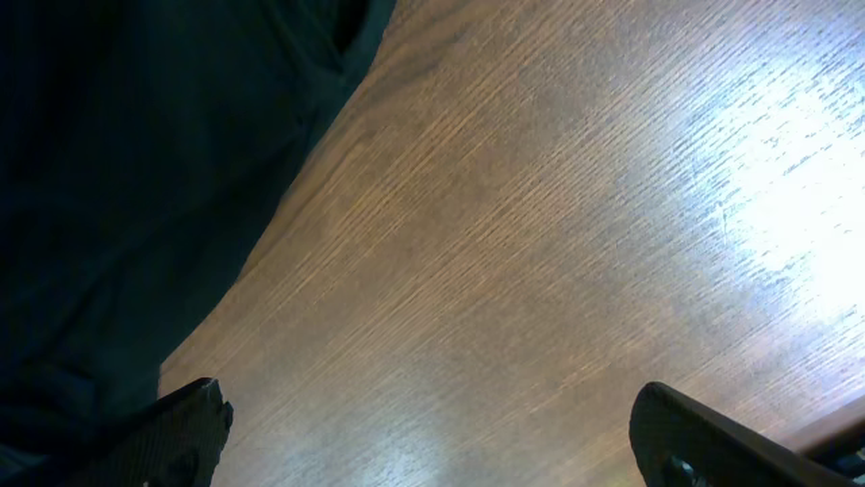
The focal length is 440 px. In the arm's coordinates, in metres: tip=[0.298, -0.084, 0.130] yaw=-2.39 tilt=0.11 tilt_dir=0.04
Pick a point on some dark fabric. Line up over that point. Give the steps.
Dark fabric: at (172, 96)
Where the gripper would land: (452, 213)
Gap right in the picture ~ -0.136 m
Gap up in the picture ~ 0.057 m
Picture right, in the arm's axes = (cos(yaw), sin(yaw)) = (cos(-2.39), sin(-2.39)) = (-0.731, -0.683)
Picture up, in the arm's axes = (-sin(yaw), cos(yaw)) = (0.683, -0.731)
Move = gap right * picture right + gap up * picture up = -0.136 * (-0.731, -0.683) + 0.057 * (0.683, -0.731) = (0.138, 0.051) m
Goal = tip + move = (0.298, -0.084) + (0.138, 0.051) = (0.436, -0.033) m
Distance to move = sqrt(0.138**2 + 0.051**2) = 0.147 m
Lined up to begin with (within 0.02 m)? 0.147 >= 0.02, so no
